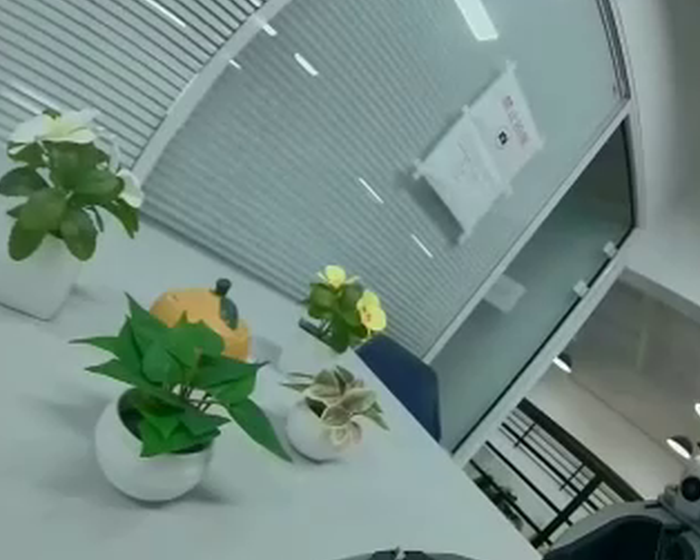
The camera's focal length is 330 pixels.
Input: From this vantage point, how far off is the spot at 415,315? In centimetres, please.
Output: approximately 120.4 cm
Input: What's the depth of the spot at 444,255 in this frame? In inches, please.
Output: approximately 45.7 in
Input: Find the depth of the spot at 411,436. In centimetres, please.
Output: approximately 51.2 cm
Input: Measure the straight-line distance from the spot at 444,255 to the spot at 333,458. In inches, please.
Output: approximately 37.8 in
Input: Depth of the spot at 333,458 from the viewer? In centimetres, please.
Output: approximately 30.3 cm
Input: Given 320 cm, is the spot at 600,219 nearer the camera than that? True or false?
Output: true
